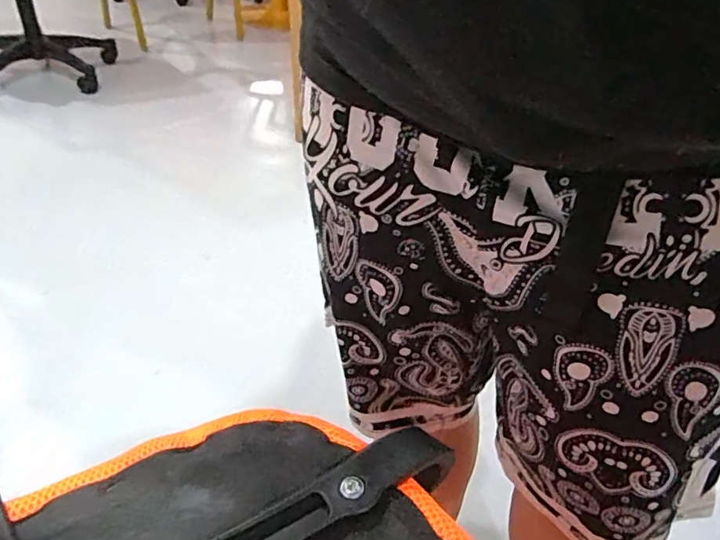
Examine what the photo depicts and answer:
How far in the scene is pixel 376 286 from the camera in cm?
43.7

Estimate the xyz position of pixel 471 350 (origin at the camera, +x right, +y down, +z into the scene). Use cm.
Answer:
(9.7, 6.9, 47.9)

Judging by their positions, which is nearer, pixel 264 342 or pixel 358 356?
pixel 358 356

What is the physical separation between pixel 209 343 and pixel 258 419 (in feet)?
5.194

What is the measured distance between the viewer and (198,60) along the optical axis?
2.303 meters

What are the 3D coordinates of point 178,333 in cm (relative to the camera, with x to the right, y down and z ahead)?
(-57.0, 20.7, 185.6)

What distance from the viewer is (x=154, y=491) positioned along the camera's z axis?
319 mm

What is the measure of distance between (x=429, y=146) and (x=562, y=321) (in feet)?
0.453

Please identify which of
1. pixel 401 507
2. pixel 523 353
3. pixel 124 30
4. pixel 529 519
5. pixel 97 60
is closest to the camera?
pixel 401 507

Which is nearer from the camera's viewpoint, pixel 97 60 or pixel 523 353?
pixel 523 353

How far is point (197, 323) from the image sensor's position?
1.896 m

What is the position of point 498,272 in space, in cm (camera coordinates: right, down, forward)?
(9.3, 0.2, 37.1)

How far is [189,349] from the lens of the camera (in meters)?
1.853

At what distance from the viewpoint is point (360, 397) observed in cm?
51.7

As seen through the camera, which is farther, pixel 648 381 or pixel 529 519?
pixel 529 519

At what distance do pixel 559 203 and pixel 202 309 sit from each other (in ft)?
5.612

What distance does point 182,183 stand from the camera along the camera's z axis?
1989 millimetres

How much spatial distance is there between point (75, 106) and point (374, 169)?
6.294 ft

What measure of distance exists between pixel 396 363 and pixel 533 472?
14.7 centimetres

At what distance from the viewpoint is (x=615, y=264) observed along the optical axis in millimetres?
324

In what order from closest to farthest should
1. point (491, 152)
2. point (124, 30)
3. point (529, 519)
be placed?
point (491, 152) < point (529, 519) < point (124, 30)

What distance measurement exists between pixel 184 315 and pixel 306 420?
63.62 inches

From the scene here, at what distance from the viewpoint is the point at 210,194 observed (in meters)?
2.013
